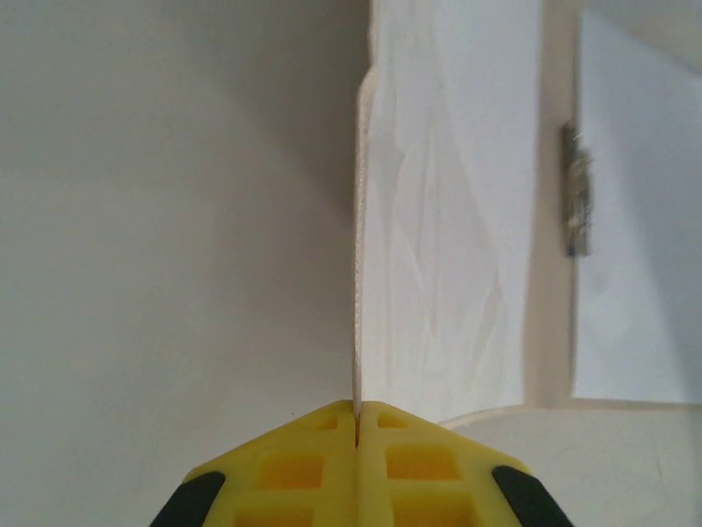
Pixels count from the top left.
From where the picture was taken, point column 546, row 450 is about 27.8 cm away.
The image puts point column 383, row 278 at a depth of 24.1 cm.
The estimated distance from point column 114, row 22 to point column 383, row 278 is 18.1 cm.
Along the camera's viewing axis, point column 114, row 22 is 19.9 cm out.
The camera sees point column 6, row 259 at a depth of 17.2 cm.
The camera is separated from point column 125, row 482 by 17.9 cm.
